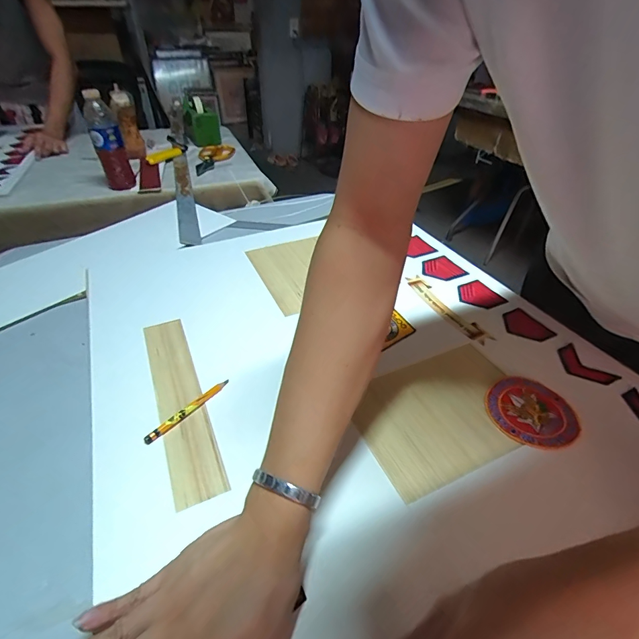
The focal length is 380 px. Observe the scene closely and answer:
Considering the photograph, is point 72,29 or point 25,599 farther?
point 72,29

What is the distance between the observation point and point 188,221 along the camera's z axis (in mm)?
776

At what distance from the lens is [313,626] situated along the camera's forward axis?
0.269 m

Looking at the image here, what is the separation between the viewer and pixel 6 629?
0.889ft

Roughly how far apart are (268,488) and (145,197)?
81.0 centimetres

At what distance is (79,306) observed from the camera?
568 mm

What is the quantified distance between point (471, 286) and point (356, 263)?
35.3cm

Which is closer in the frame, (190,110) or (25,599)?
(25,599)

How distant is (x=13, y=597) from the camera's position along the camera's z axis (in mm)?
287

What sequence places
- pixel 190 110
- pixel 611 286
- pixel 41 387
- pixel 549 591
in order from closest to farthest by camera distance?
pixel 549 591 → pixel 611 286 → pixel 41 387 → pixel 190 110

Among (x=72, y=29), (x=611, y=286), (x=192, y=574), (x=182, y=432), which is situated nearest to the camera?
(x=192, y=574)

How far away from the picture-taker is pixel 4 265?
65.8cm

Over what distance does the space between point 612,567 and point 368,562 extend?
0.169m

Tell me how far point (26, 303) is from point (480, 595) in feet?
2.799

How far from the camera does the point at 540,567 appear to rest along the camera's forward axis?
205 mm

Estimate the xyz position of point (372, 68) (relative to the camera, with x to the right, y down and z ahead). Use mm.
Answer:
(34, -162, 248)

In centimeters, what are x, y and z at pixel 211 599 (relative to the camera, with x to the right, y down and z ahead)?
(-7.0, 18.3, 25.0)

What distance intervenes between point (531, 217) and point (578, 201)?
2180 millimetres

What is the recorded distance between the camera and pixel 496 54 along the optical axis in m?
0.221

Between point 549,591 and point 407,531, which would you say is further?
point 407,531

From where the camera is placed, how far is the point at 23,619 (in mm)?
277

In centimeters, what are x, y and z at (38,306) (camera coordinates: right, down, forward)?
(-54.6, -2.5, 74.6)

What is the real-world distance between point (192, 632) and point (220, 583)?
0.094 feet
